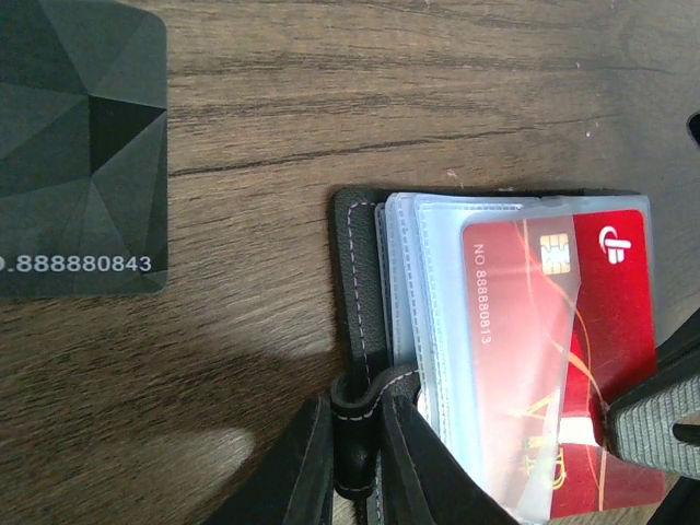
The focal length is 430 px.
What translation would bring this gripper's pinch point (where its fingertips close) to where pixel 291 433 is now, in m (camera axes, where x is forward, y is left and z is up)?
(-0.021, 0.011, 0.006)

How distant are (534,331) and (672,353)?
0.047m

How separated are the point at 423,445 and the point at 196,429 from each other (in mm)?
45

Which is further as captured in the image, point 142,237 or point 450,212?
point 450,212

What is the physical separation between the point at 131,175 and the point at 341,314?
0.054m

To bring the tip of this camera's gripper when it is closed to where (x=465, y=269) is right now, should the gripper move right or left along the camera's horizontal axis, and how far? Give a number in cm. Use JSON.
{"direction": "right", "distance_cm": 2.7}

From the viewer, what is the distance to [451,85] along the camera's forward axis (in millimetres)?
128

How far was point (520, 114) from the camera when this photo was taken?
0.146 meters

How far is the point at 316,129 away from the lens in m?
0.101

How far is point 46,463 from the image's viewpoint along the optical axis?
0.070 meters

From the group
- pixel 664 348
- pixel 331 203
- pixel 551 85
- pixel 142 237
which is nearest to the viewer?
pixel 142 237

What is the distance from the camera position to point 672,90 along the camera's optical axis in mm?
220

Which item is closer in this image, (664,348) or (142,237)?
(142,237)

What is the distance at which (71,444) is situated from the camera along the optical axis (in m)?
0.072

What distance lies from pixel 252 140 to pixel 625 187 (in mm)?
170

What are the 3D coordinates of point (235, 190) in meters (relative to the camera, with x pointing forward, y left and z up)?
(0.090, 0.025, 0.016)

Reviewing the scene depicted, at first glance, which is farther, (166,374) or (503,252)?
(503,252)

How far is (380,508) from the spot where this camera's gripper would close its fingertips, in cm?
2.0

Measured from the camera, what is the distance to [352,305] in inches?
4.00

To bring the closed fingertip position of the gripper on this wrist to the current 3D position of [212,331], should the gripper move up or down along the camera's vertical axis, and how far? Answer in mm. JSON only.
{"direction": "up", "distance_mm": 21}

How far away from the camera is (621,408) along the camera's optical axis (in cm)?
11.6

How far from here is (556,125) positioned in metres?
0.158

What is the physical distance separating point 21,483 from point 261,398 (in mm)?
42

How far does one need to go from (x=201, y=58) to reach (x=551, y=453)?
0.432 ft

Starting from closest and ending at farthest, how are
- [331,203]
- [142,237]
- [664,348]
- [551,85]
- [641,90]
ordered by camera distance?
[142,237] < [331,203] < [664,348] < [551,85] < [641,90]

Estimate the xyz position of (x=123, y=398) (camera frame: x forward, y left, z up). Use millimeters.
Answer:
(77, 42, -24)

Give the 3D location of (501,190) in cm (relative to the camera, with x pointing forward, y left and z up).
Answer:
(13.9, -4.8, 2.4)
